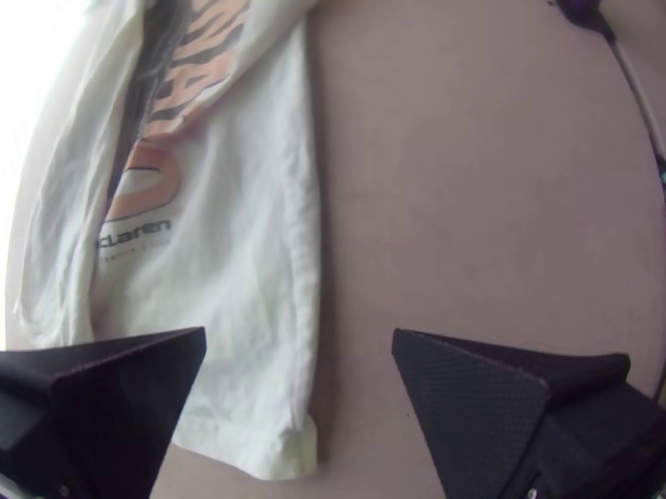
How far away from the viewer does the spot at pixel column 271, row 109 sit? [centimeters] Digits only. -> 19.0
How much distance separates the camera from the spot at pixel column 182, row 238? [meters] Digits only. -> 0.196
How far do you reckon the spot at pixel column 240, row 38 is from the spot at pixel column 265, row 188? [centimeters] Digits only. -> 12.3
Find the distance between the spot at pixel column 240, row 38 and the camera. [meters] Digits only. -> 0.191
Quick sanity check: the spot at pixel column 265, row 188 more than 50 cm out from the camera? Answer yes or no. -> No
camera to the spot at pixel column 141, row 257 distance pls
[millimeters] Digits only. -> 197
